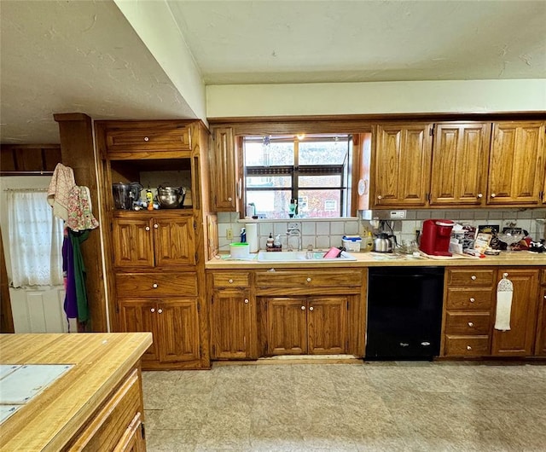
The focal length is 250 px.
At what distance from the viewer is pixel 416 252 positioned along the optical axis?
241 centimetres

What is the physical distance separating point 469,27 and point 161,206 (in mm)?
2537

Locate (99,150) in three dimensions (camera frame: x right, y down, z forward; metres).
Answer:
(-1.39, -0.61, 2.00)

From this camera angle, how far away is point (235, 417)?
1.71 m

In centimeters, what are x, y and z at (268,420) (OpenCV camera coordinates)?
(-3, 131, 168)

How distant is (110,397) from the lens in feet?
2.66

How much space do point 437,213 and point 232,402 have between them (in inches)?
103

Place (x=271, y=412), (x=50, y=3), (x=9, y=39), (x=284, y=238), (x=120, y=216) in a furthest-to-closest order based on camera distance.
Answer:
(x=284, y=238) → (x=120, y=216) → (x=271, y=412) → (x=9, y=39) → (x=50, y=3)

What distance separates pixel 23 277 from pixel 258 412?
2629 mm

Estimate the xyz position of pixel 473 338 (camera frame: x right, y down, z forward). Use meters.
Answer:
(1.78, 1.00, 2.21)

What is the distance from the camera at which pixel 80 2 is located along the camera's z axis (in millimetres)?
830

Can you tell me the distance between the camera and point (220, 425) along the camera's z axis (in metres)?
1.65

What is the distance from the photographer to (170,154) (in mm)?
2045

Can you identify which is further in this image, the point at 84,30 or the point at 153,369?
the point at 153,369

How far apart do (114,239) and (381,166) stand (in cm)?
245

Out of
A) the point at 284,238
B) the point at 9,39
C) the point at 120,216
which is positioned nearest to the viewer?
the point at 9,39

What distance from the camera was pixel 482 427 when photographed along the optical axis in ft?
5.28

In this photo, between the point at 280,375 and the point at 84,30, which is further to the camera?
the point at 280,375

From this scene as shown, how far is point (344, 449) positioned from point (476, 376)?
141 centimetres

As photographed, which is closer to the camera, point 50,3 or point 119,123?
point 50,3

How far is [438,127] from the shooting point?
7.47ft

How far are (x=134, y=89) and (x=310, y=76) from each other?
139 centimetres

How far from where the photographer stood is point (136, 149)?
80.1 inches
